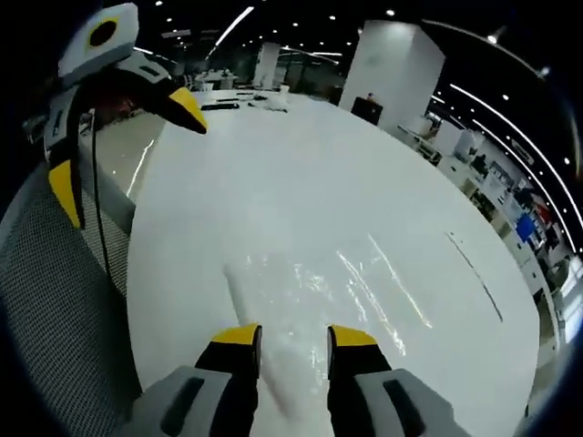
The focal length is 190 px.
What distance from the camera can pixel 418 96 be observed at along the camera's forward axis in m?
1.664

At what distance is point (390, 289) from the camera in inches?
8.44

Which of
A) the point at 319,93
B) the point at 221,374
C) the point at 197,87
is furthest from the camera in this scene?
the point at 319,93

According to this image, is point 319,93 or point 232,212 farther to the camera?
point 319,93

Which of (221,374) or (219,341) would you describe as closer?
(221,374)

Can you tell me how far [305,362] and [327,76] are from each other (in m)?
5.896

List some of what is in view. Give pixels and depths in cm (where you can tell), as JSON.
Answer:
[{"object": "white table", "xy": [273, 146], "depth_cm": 42.6}, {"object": "mesh chair", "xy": [64, 309]}, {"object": "clear resealable bag", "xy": [309, 291]}]

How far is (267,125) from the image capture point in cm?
54.4

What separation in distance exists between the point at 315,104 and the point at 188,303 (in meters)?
1.380

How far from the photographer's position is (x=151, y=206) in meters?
0.225

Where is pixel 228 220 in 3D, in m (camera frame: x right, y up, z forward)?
(-0.083, 0.014, 0.238)

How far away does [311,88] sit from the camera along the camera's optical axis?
4.294 meters

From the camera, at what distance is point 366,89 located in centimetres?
192.2

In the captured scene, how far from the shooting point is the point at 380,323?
0.180 meters

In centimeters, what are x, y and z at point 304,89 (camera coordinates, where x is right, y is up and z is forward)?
(34.3, 404.1, 436.2)

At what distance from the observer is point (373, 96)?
73.44 inches

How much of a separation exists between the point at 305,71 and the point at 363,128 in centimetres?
506.4

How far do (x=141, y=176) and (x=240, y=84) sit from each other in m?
5.879
